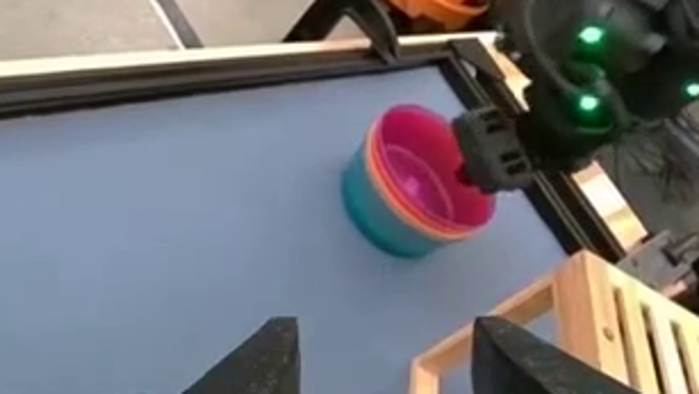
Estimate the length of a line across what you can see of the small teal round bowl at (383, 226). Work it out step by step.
Actual size ≈ 9.2 cm
Edge pixels: (346, 167), (416, 257)
Size in the image = √((416 - 346)² + (257 - 167)²) = 114 px
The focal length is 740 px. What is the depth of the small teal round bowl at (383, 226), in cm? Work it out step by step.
Distance from the camera = focal length · actual size / size in the image = 740 · 9.2 / 114 = 59.7 cm
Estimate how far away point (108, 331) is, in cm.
43.2
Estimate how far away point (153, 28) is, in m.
1.93
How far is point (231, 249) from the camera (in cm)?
51.8
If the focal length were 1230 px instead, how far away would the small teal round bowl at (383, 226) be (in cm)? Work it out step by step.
Distance from the camera = focal length · actual size / size in the image = 1230 · 9.2 / 114 = 99.3 cm
